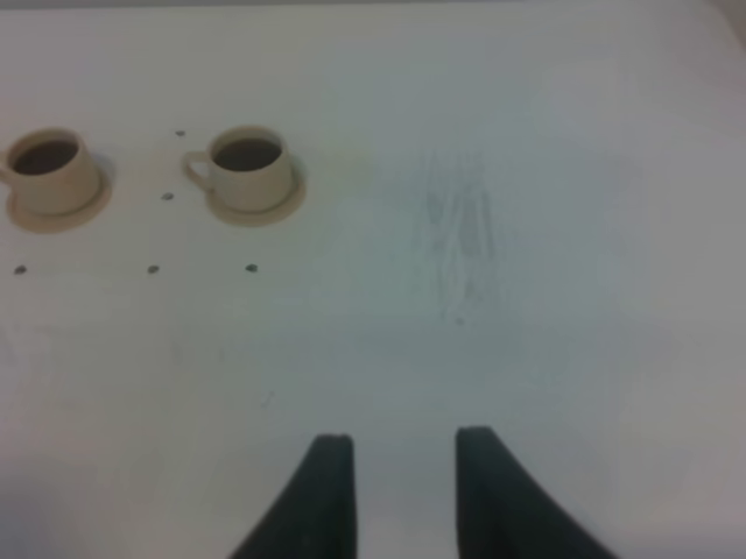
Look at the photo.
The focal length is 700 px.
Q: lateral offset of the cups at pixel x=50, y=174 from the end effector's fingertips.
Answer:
Left: 21.7 centimeters
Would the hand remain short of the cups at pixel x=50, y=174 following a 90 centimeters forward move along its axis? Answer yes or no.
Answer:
No
